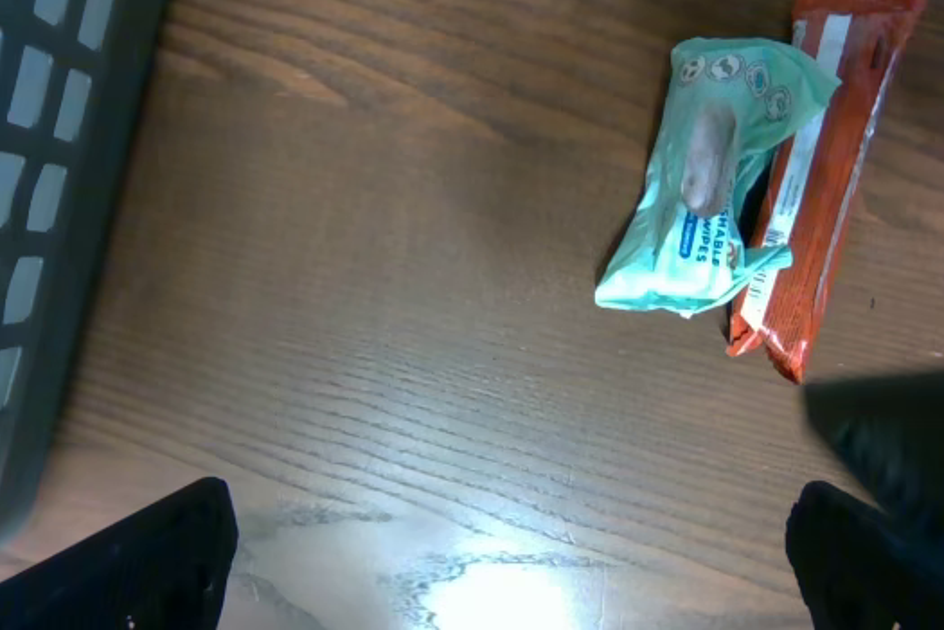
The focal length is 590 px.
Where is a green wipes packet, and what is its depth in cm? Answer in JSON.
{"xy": [748, 90], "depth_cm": 22.3}
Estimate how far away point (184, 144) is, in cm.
26.8
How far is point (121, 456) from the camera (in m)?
0.276
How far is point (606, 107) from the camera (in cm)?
26.5
